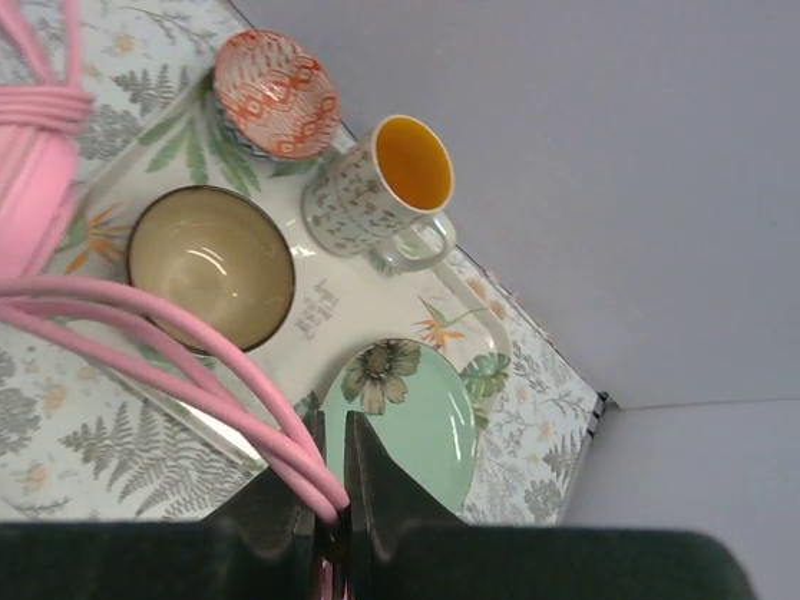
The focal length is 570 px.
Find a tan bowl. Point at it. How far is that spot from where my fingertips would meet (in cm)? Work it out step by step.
Where the fingertips would meet: pixel (336, 423), depth ≈ 14.9 cm
Tan bowl: pixel (210, 266), depth ≈ 47.1 cm
Forward = object depth − fingertip depth = 47.1 − 14.9 = 32.2 cm
Right of the fingertips ≈ -10.9 cm
Down from the fingertips ≈ -9.0 cm
Total distance = √(forward² + right² + down²) = √(32.2² + (-10.9)² + (-9.0)²) = 35.2 cm
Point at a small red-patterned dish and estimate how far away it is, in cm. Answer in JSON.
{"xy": [277, 94], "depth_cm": 53.0}
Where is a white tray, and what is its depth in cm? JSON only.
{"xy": [320, 309], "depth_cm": 54.0}
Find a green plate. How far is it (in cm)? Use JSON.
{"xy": [406, 416], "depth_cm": 56.8}
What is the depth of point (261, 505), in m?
0.083
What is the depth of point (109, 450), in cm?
43.2
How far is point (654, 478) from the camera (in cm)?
68.5
